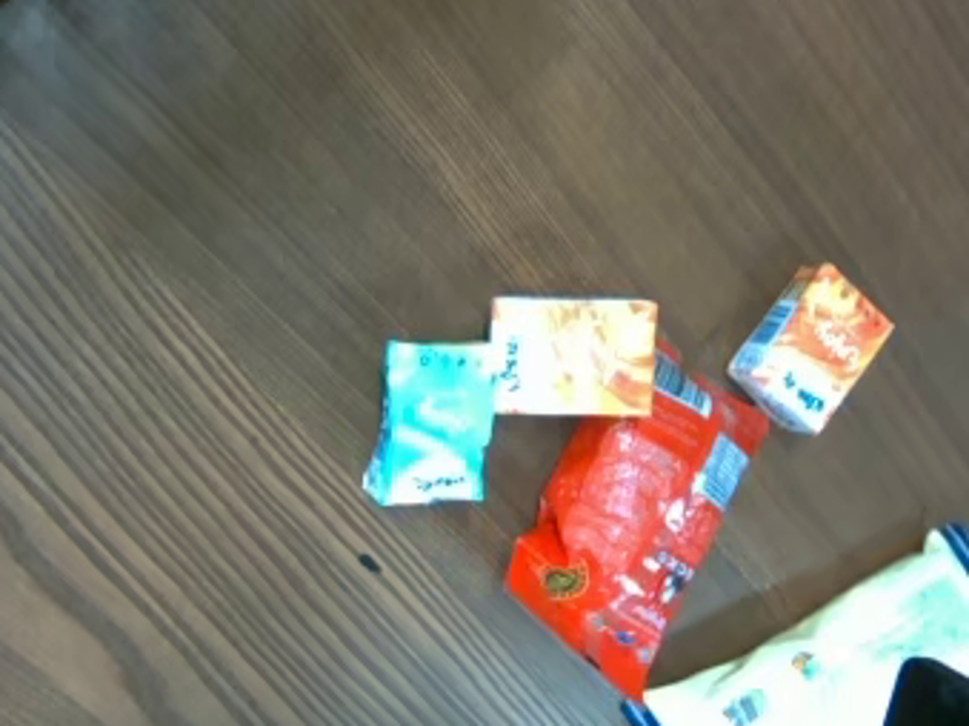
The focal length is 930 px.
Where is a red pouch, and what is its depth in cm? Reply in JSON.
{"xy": [613, 547], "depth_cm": 43.0}
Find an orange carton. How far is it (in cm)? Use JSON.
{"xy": [804, 355], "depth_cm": 46.6}
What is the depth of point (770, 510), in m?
0.507
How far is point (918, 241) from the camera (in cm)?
51.9
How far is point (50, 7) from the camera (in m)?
0.361
